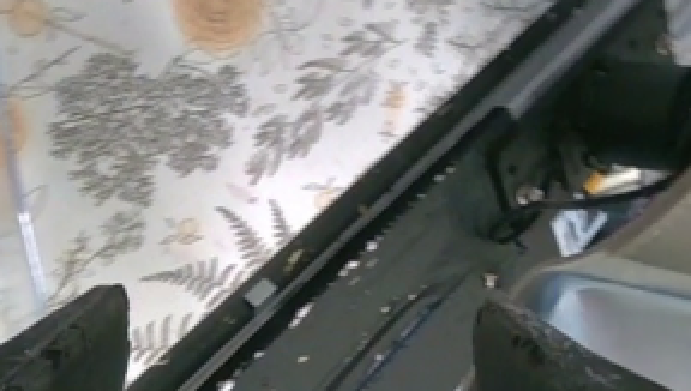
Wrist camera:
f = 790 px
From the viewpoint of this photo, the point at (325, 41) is thirty-five centimetres away.
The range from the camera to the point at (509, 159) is forty-five centimetres.
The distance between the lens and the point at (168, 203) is thirty-one centimetres.
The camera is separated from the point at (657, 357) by sixteen centimetres.
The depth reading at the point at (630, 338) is fifteen centimetres.
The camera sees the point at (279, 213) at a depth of thirty-five centimetres.
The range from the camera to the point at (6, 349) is ten centimetres.
